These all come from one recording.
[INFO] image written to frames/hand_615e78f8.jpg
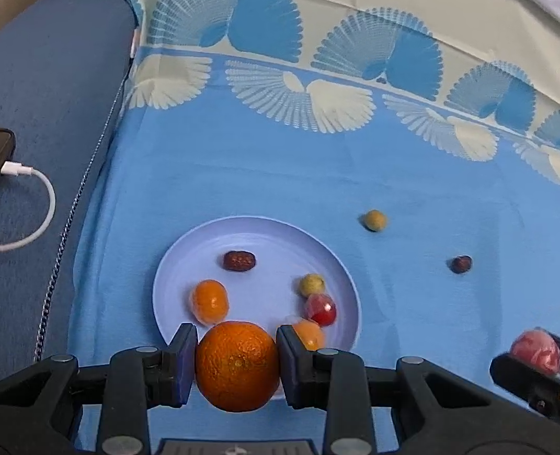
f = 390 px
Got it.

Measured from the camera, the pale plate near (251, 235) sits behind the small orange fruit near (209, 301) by 85 mm.
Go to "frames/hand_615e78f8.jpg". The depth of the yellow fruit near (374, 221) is 485 mm.
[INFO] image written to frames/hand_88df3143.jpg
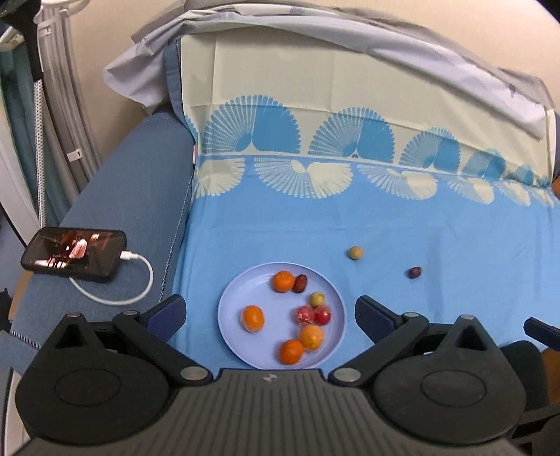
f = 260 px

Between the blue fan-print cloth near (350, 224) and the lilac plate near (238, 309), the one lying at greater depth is the blue fan-print cloth.
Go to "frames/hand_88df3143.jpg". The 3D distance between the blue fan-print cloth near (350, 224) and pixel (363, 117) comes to 335 mm.
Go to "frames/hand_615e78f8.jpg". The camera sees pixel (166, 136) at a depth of 521 mm.
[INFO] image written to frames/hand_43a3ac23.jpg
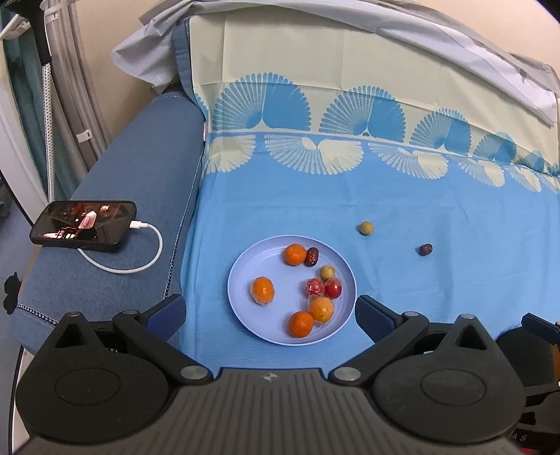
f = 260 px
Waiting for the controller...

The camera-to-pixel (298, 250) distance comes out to 433 mm.
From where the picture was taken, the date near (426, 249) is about 450 mm away.
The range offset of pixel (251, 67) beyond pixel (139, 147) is 146 mm.
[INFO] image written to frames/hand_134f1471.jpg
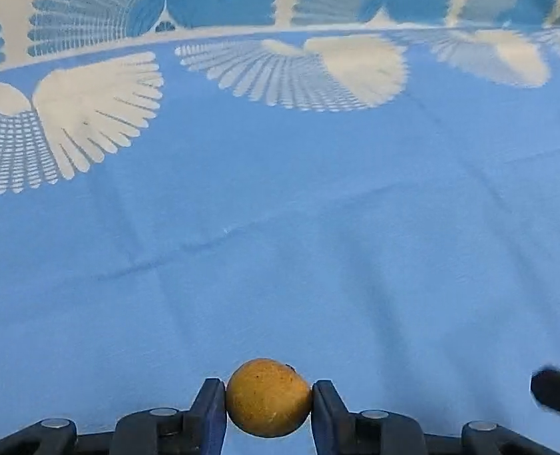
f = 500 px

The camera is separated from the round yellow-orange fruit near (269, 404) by 131 mm.
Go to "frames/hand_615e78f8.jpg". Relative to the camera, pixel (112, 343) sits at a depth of 308 mm.
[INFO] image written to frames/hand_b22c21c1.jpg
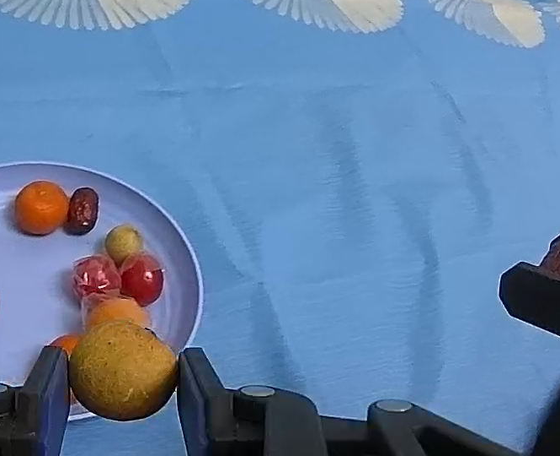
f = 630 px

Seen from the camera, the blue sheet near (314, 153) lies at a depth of 557 mm.
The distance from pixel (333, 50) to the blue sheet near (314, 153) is 187 mm.
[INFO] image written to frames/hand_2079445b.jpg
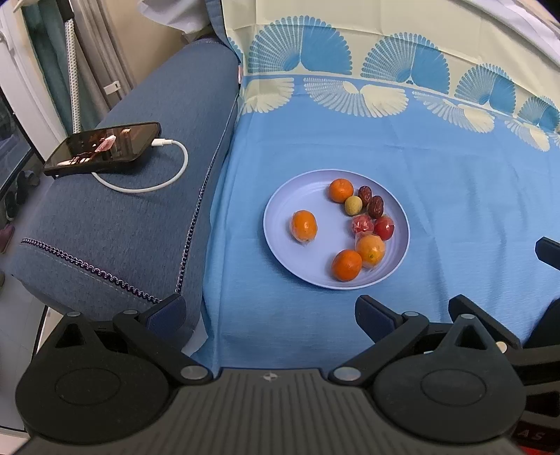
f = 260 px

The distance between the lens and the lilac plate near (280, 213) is 368 mm.
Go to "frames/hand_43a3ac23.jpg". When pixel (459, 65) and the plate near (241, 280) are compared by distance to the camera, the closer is the plate near (241, 280).
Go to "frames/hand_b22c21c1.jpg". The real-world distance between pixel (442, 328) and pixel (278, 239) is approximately 142 mm.
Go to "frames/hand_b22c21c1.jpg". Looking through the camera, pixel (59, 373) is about 123 mm away.
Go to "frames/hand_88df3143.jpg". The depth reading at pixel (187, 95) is 597 mm.
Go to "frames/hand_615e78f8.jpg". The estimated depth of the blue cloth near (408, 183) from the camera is 571 mm.
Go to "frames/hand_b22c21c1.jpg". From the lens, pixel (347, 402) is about 394 mm away.
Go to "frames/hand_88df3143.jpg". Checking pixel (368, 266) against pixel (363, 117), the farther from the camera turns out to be pixel (363, 117).
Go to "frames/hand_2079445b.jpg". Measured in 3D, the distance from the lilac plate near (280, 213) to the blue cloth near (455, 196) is 315 mm.
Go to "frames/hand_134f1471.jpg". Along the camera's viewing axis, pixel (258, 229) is 365 mm out.
